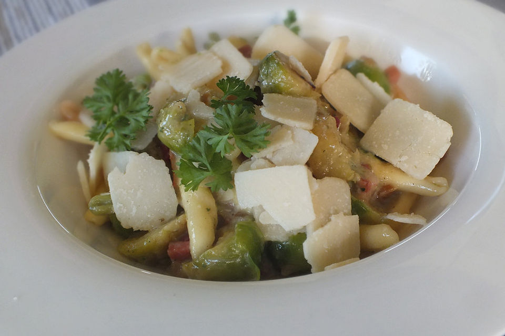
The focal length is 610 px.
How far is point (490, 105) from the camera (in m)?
0.23
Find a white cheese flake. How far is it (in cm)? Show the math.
Location: (143, 193)
Edge pixels: (135, 155), (150, 229)
Apparent size = √((150 - 135)² + (229 - 155)²) = 76 px
True size ≈ 2.9 cm
Distance = focal length × true size / apparent size = 610 × 2.9 / 76 = 23.3 cm
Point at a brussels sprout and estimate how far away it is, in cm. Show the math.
Location: (231, 257)
Edge pixels: (192, 278), (262, 239)
Apparent size = √((262 - 192)² + (278 - 239)²) = 80 px
True size ≈ 2.9 cm
Distance = focal length × true size / apparent size = 610 × 2.9 / 80 = 22.1 cm
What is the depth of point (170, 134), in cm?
23.1
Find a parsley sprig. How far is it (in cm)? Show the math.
Location: (221, 138)
Edge pixels: (192, 189), (251, 89)
Apparent size = √((251 - 192)² + (189 - 89)²) = 116 px
True size ≈ 4.2 cm
Distance = focal length × true size / apparent size = 610 × 4.2 / 116 = 22.1 cm
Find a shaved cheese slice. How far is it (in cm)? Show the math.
Location: (408, 138)
Edge pixels: (370, 126), (446, 149)
Apparent size = √((446 - 370)² + (149 - 126)²) = 79 px
True size ≈ 3.1 cm
Distance = focal length × true size / apparent size = 610 × 3.1 / 79 = 23.9 cm
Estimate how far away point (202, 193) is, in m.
0.23
